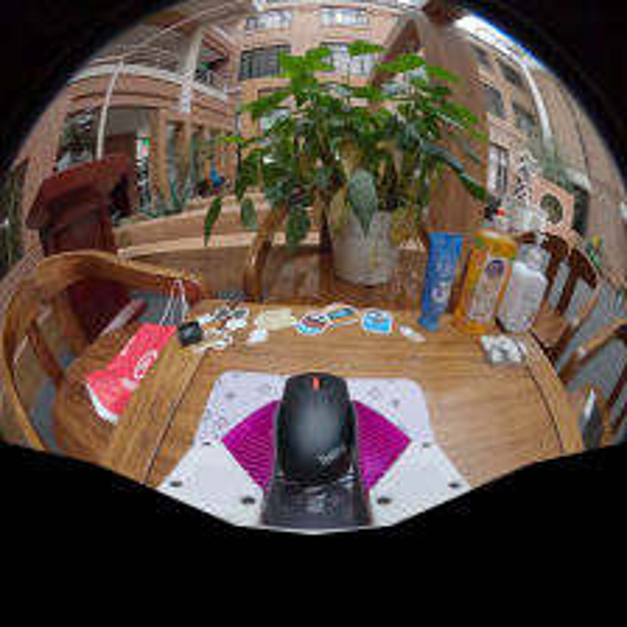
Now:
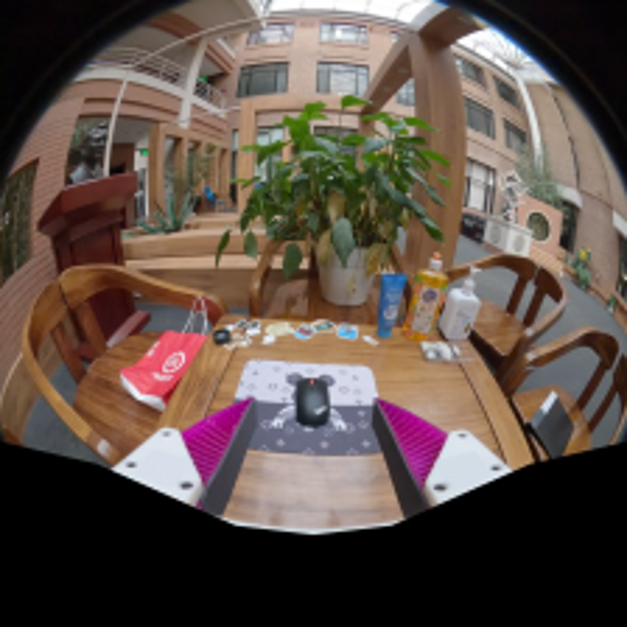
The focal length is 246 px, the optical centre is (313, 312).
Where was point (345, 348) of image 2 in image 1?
[375, 348]
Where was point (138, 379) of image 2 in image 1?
[103, 388]
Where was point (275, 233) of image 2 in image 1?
[275, 197]
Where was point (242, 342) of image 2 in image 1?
[217, 342]
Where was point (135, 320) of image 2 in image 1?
[130, 310]
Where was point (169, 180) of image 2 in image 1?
[172, 165]
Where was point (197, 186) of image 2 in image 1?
[202, 169]
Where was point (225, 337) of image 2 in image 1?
[194, 333]
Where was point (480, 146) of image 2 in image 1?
[491, 126]
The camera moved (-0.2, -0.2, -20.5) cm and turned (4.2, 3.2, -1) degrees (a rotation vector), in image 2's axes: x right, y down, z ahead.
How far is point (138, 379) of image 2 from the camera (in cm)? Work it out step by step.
In image 1: (103, 388)
Lens distortion: too large to triangulate
Depth: about 53.3 cm
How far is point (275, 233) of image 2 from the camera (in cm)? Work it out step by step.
In image 1: (275, 197)
Lens distortion: too large to triangulate
Depth: about 93.5 cm
